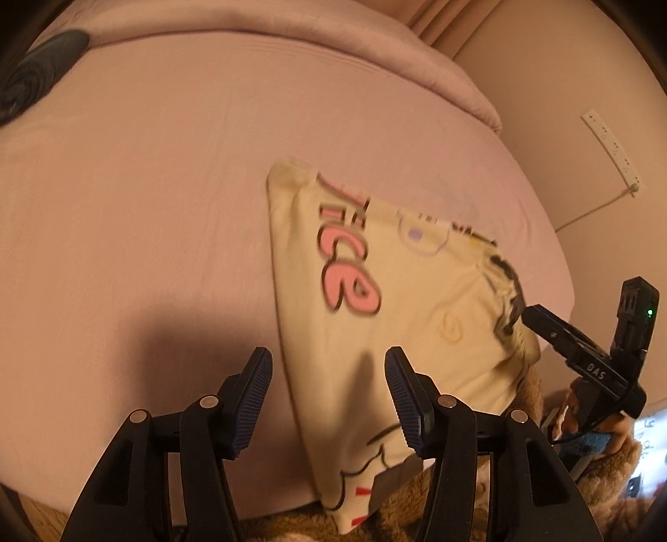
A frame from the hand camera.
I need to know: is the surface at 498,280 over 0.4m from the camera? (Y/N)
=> N
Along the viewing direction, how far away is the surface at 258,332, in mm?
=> That's 137mm.
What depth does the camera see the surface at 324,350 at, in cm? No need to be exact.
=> Roughly 14cm.
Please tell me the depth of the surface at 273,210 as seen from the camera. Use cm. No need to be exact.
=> It's roughly 17cm from the lens.
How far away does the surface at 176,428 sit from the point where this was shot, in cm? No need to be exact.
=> 6cm.
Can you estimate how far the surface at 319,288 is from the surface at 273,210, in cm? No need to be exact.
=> approx 6cm
